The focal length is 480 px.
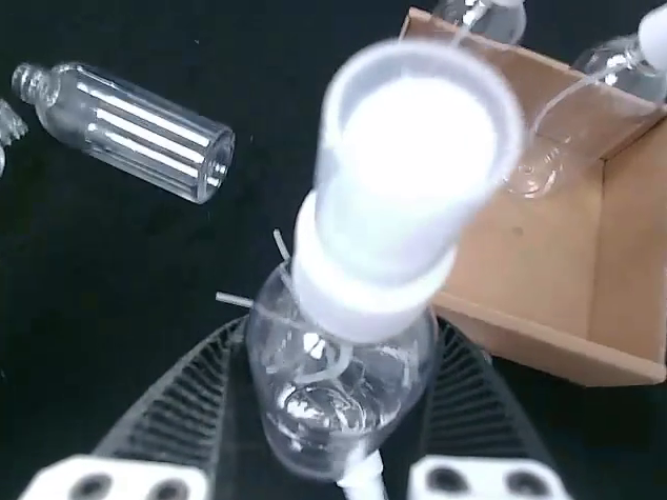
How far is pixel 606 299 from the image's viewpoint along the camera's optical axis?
0.245m

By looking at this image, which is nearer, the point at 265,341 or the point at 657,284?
the point at 265,341

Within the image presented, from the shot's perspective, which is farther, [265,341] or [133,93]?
[133,93]

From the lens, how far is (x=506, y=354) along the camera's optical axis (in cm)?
24.4

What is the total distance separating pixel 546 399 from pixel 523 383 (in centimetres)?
1.4

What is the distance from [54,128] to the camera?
9.55 inches

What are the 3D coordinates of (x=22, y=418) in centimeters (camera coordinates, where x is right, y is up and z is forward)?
(-13.8, -7.5, 21.1)

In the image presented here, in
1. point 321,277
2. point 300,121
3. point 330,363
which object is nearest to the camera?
point 321,277

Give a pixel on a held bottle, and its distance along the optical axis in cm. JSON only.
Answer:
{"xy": [344, 398], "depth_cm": 10.1}

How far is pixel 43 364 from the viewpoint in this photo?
217 mm

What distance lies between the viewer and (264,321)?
103 mm

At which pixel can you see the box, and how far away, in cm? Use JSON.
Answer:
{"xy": [523, 335], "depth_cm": 20.6}

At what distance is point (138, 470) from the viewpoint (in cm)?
7.5

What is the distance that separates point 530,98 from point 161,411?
0.261 meters

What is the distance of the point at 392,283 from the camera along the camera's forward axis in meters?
0.071

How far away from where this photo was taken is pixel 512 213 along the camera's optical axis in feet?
0.890

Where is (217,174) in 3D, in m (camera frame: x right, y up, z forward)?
(-0.061, 0.040, 0.249)

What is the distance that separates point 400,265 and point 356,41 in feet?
0.847

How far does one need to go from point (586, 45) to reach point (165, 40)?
26.7 centimetres
